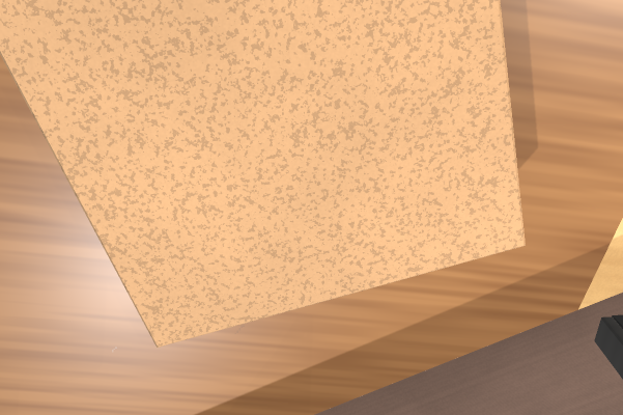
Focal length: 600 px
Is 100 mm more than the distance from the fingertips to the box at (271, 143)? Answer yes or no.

Yes.

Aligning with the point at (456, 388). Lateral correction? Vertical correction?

68 mm right and 102 mm down.

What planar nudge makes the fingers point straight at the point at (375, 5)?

24 mm right and 38 mm up.

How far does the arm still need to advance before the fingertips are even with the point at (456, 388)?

96 mm.

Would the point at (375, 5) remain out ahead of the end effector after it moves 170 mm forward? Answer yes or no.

No.

